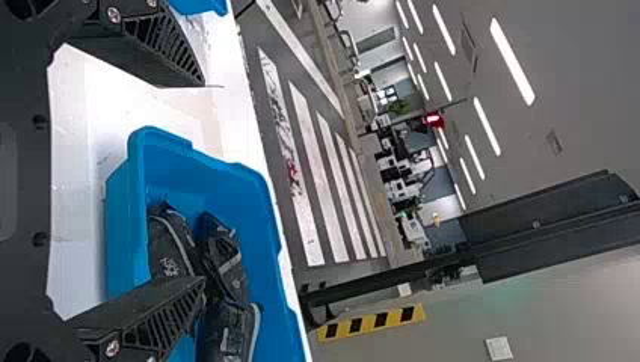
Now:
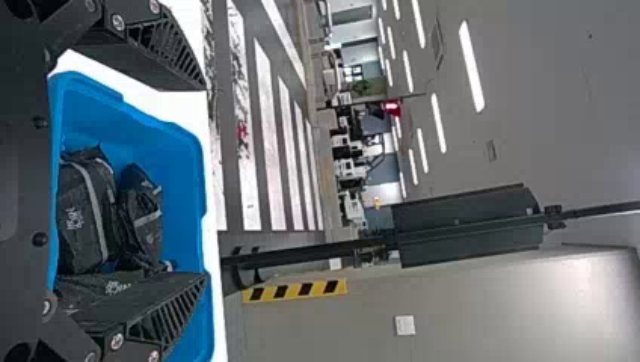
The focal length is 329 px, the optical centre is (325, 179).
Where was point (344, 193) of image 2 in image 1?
[401, 215]
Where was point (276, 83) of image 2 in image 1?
[316, 118]
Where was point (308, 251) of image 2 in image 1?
[375, 279]
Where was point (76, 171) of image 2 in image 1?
[160, 223]
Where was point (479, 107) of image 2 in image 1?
[529, 100]
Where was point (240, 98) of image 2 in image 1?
[285, 139]
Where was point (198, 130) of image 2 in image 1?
[260, 168]
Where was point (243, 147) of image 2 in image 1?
[295, 184]
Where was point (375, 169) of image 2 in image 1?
[427, 185]
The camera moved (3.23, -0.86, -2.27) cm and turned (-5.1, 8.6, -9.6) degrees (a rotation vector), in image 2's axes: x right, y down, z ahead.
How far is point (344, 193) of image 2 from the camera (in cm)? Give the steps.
Same point in image 1: (401, 215)
Lens distortion: small
Without the rotation = (401, 215) rotated by (5.1, -8.6, 9.6) degrees = (346, 193)
Parallax in x = 346 - 344 = 2 px, too small to triangulate
Estimated depth: about 887.1 cm
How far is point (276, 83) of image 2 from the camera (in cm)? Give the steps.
Same point in image 1: (316, 118)
Lens distortion: small
Without the rotation = (316, 118) rotated by (5.1, -8.6, 9.6) degrees = (279, 81)
Parallax in x = 279 - 276 = 3 px, too small to triangulate
Estimated depth: about 453.0 cm
